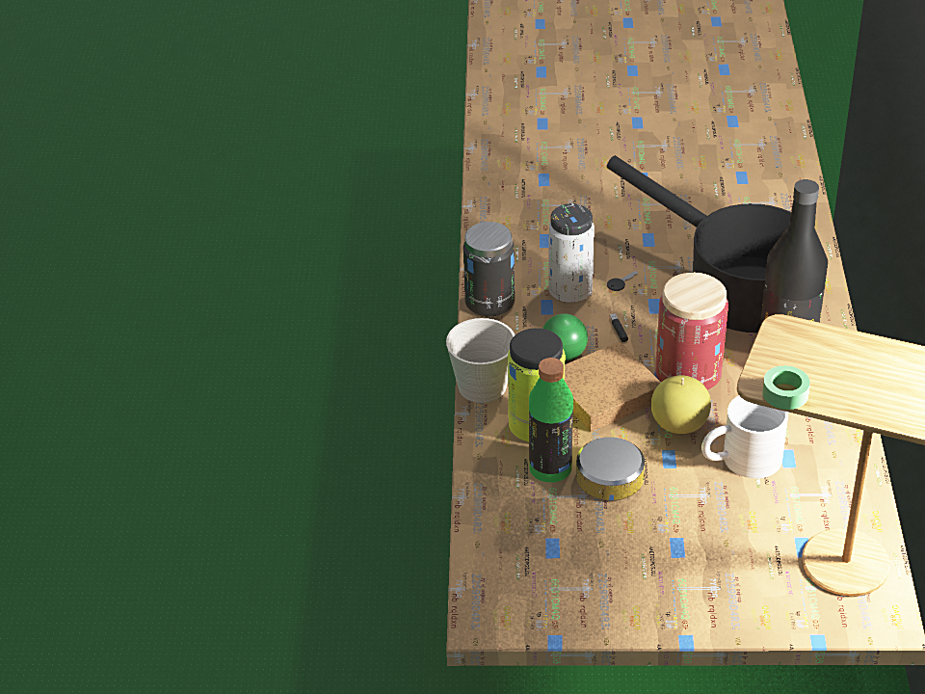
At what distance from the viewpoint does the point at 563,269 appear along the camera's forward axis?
2.452 meters

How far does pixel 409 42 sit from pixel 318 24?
26.0 cm

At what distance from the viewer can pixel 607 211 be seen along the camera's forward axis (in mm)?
2652

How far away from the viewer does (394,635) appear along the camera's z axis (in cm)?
313.2

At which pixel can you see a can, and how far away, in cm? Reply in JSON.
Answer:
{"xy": [610, 468], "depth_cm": 220.2}

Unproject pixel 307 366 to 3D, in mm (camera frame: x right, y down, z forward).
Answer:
(-319, 41, 3669)

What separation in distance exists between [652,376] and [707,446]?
16.5 centimetres

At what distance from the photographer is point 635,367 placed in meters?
2.352

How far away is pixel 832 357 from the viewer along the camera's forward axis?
1.956 meters

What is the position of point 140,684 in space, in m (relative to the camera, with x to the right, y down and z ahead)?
(-0.555, 0.582, 3.067)

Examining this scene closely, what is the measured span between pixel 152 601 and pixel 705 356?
4.372 ft

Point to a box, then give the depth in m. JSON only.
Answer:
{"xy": [609, 386], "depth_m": 2.327}

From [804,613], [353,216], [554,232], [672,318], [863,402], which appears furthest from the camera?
[353,216]

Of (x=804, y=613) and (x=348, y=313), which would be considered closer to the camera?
(x=804, y=613)

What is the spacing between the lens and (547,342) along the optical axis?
2.220 m

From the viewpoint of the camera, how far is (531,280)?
8.318 ft

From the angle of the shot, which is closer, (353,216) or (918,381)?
(918,381)

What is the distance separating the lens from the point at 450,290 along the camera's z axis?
3.840 m

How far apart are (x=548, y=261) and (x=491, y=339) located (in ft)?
0.813
